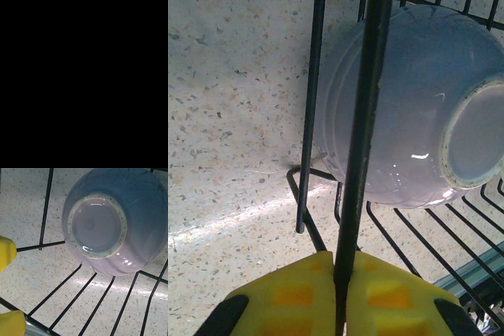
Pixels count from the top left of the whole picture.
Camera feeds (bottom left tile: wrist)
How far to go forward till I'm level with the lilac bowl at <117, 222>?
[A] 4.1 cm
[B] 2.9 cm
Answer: [A]
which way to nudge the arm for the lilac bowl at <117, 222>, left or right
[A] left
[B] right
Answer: [B]
